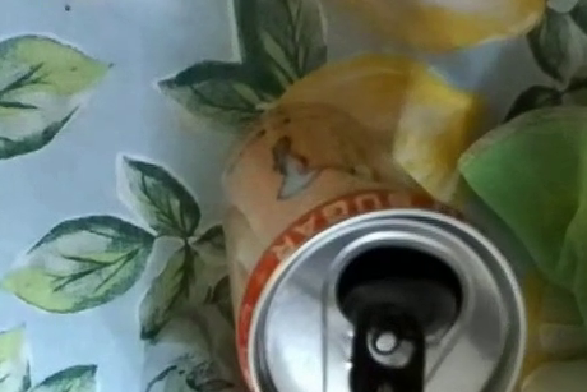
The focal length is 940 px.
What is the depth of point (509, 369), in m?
0.180
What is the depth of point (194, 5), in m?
0.294
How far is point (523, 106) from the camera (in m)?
0.314
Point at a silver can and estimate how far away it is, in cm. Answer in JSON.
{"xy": [382, 316], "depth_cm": 17.4}
